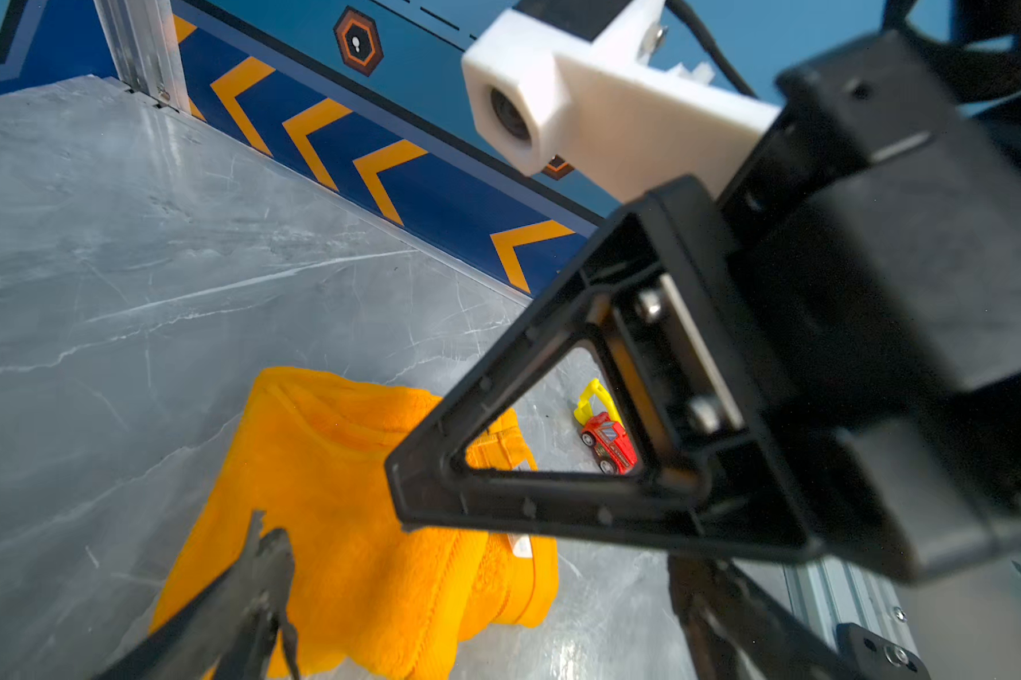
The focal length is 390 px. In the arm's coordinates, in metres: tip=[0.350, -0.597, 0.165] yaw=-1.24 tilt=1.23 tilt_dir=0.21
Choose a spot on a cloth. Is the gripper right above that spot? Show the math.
Cloth: at (390, 595)
Spot straight below the gripper: (485, 548)
Gap right in the image ≈ -0.010 m
Gap up in the image ≈ 0.002 m
Image right, in the arm's axes = (cos(yaw), sin(yaw)) = (cos(-1.24), sin(-1.24)) = (0.325, -0.946)
Image up, in the arm's axes = (-sin(yaw), cos(yaw)) = (0.946, 0.325)
Move = gap right × image right + gap up × image up = -0.010 × (0.325, -0.946) + 0.002 × (0.946, 0.325) = (-0.001, 0.010) m
Target = tip + move = (0.350, -0.597) + (-0.001, 0.010) = (0.349, -0.587) m
Length of the move = √((-0.001)² + 0.010²) = 0.010 m
Lined up (within 0.02 m)? 0.010 < 0.02, so yes
